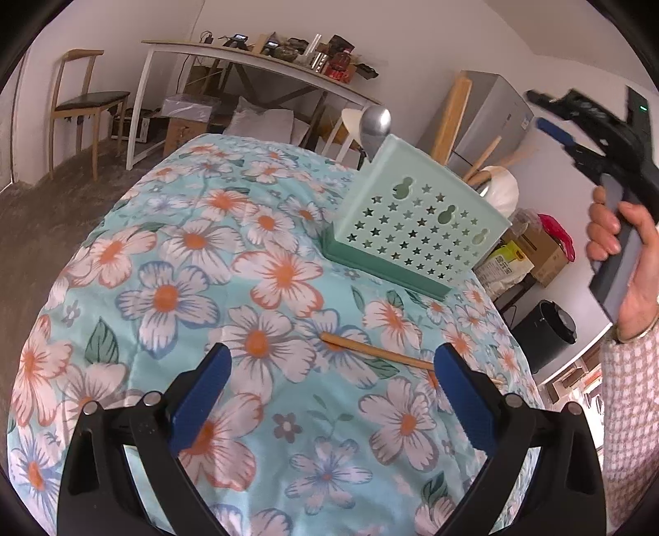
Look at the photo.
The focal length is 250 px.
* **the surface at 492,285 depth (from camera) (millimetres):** 1325
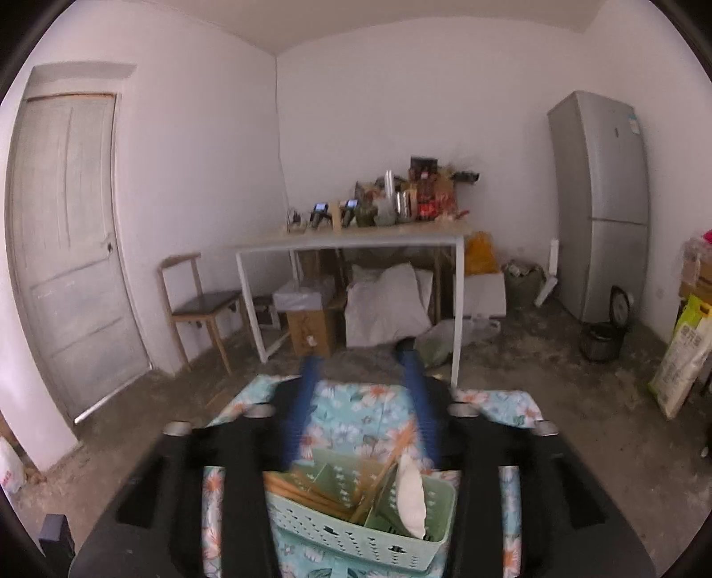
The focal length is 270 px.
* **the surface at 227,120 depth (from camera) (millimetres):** 1698
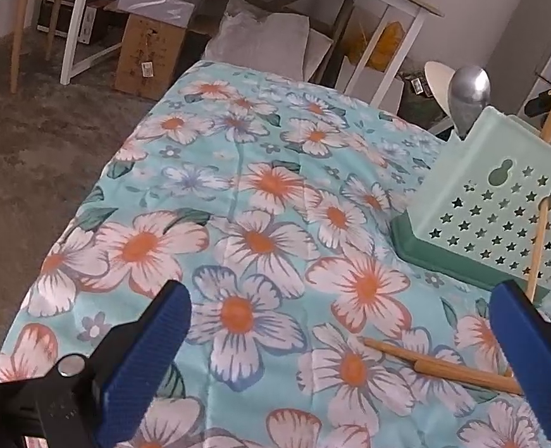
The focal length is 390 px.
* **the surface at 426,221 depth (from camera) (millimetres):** 284
